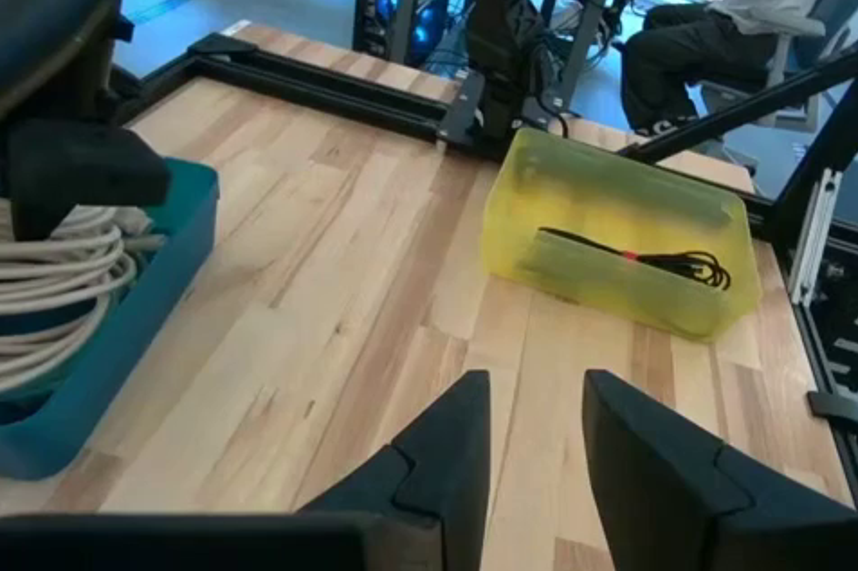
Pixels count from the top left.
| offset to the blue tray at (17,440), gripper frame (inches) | 9.8 to the left / 4.4 down / 6.0 forward |
